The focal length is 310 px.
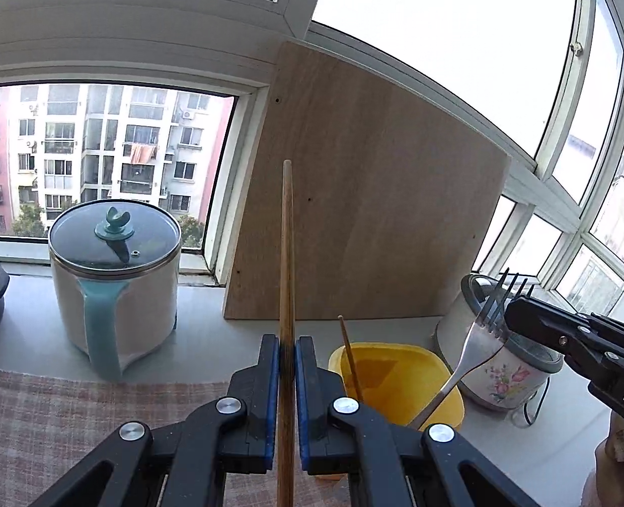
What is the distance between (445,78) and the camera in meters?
0.541

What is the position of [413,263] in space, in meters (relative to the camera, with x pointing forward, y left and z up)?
(0.575, -0.197, -0.018)

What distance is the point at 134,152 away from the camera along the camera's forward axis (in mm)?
407

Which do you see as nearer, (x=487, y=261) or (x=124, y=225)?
(x=124, y=225)

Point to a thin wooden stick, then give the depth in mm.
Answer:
(350, 359), 288 mm

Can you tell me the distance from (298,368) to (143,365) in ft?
1.086

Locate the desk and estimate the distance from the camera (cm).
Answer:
(203, 316), 45.0 cm

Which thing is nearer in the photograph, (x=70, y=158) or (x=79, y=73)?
(x=79, y=73)

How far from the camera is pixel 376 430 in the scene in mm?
67

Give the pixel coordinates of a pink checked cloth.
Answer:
[7,437]

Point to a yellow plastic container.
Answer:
(399, 382)

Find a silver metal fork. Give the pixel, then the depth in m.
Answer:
(480, 331), 0.155 m

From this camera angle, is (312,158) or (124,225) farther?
(312,158)

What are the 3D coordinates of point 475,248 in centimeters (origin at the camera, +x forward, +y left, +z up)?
(64.4, -37.9, 1.5)

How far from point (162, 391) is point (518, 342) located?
0.523m

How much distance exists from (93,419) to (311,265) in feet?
1.233

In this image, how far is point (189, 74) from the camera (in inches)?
13.33

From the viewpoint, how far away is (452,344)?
0.498 metres

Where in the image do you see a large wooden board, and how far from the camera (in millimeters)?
[364, 210], 477 millimeters

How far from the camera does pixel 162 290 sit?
12.50 inches

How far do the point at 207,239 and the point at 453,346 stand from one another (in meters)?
0.480

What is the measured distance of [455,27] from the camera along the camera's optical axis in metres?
0.479

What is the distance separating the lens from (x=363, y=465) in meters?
0.056
